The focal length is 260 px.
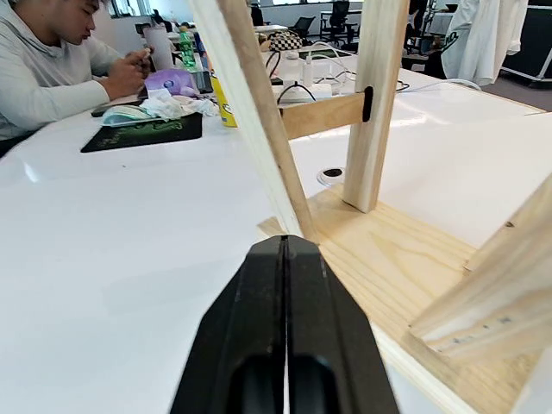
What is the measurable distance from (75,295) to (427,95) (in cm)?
87.1

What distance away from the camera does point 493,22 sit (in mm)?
1434

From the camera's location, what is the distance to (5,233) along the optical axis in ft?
1.09

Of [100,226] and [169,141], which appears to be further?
[169,141]

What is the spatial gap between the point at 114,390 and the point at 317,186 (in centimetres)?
31.7

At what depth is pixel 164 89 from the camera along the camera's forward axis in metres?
0.68

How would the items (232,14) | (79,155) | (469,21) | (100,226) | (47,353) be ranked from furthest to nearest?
(469,21), (79,155), (100,226), (47,353), (232,14)

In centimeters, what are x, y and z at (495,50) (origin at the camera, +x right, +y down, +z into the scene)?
(126.4, -104.1, 152.5)

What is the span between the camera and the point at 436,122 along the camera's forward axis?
56.3 centimetres

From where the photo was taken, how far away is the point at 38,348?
212mm

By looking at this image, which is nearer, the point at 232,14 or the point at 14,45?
the point at 232,14

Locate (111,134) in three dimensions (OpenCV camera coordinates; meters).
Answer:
(-0.391, -0.212, 0.602)

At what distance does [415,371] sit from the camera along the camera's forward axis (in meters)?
0.17

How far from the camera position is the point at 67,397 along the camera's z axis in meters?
0.18

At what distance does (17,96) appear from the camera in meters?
0.66

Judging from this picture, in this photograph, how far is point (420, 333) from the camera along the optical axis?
0.547 feet

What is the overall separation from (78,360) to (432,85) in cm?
100.7

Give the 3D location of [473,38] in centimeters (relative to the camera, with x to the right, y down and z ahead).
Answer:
(110.4, -108.6, 149.4)

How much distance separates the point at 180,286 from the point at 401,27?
0.934 feet

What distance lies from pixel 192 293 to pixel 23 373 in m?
0.14

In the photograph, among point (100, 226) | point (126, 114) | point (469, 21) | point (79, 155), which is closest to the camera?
point (100, 226)

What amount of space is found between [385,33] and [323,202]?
16.4 centimetres
